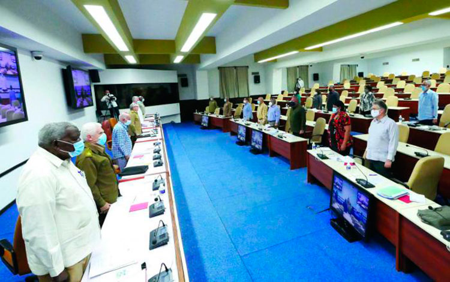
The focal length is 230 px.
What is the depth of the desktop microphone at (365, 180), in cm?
281.4
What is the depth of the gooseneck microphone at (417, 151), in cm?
367.8
